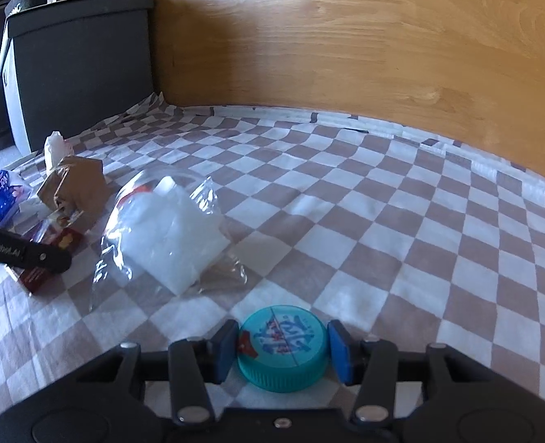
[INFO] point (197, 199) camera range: 22.6 cm
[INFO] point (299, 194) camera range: 30.2 cm
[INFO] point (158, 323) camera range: 16.9 cm
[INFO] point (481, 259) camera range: 20.8 cm
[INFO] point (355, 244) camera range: 23.1 cm
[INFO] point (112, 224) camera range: 22.2 cm
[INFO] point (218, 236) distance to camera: 21.1 cm
